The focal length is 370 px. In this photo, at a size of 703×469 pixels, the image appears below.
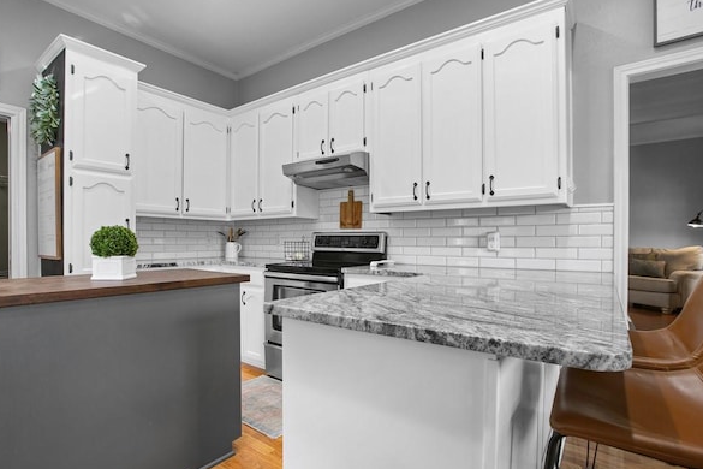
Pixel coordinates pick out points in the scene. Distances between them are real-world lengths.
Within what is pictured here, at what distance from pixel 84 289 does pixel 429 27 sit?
10.1ft

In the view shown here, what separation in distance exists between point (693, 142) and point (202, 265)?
8.81m

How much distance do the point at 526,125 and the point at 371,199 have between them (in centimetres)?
116

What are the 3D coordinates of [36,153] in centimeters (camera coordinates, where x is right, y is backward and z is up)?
(-253, -292, 65)

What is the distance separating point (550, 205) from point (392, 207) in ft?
3.46

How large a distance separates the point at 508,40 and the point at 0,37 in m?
3.68

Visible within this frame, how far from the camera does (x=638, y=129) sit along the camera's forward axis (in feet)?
20.3

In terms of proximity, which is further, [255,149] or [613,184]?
[255,149]

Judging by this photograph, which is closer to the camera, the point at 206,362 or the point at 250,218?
the point at 206,362

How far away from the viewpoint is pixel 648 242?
24.1ft

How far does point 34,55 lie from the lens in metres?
2.95

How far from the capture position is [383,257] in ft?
10.2

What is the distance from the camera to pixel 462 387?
705mm

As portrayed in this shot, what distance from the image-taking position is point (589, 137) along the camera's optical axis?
7.83 ft

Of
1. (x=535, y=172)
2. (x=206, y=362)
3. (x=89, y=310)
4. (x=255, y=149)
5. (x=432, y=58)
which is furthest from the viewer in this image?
(x=255, y=149)

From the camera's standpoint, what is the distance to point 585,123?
94.4 inches

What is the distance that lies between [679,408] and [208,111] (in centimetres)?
409

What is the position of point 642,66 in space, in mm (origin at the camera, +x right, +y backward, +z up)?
(1753, -2243, 1010)

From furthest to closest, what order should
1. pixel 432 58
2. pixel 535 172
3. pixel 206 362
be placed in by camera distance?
pixel 432 58
pixel 535 172
pixel 206 362

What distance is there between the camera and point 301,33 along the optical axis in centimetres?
361

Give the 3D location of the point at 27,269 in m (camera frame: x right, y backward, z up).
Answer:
(-2.56, -2.84, -0.28)

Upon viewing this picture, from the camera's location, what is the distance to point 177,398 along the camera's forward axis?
1.69 metres

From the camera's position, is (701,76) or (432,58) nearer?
(432,58)
